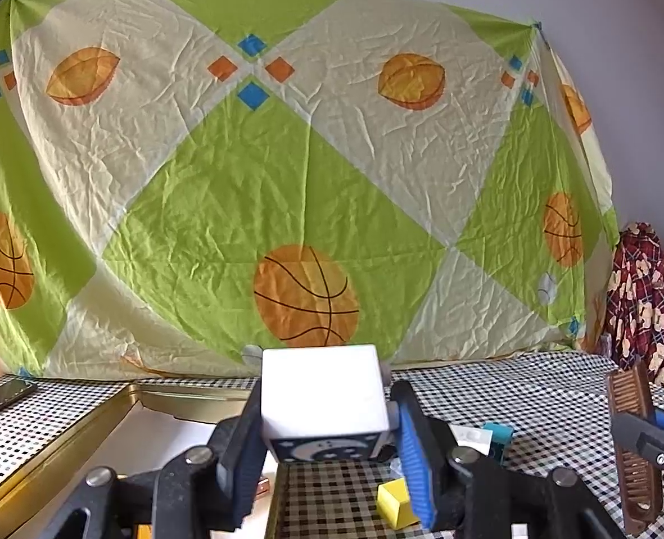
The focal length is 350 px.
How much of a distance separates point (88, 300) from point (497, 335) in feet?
2.288

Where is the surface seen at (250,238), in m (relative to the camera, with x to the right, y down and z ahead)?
(-0.113, -0.044, 0.468)

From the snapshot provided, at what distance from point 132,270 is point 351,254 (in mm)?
323

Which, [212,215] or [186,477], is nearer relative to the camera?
[186,477]

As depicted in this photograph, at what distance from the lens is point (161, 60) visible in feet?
1.383

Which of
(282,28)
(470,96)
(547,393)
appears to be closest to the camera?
(547,393)

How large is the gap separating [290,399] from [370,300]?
1.387 feet

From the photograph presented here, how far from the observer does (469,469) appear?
6.7 centimetres

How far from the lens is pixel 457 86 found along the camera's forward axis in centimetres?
54.9

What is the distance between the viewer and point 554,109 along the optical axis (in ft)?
2.003

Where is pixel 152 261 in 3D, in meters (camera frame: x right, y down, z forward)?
(-0.254, -0.016, 0.439)

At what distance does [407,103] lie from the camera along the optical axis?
0.523 meters

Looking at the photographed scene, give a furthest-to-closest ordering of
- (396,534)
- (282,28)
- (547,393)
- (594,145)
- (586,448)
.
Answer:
(594,145) → (282,28) → (547,393) → (586,448) → (396,534)

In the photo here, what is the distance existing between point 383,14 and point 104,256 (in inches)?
24.92

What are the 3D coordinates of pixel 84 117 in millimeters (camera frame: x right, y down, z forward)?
(-379, -248, 393)

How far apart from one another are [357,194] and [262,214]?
14.3 cm

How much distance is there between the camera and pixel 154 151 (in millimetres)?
428

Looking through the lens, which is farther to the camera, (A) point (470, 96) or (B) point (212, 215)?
(A) point (470, 96)

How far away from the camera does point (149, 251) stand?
43.6 cm

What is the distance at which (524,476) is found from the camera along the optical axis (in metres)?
0.066

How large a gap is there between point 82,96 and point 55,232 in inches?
8.72

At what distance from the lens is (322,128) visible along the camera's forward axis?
0.489m

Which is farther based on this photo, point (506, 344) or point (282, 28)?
point (506, 344)
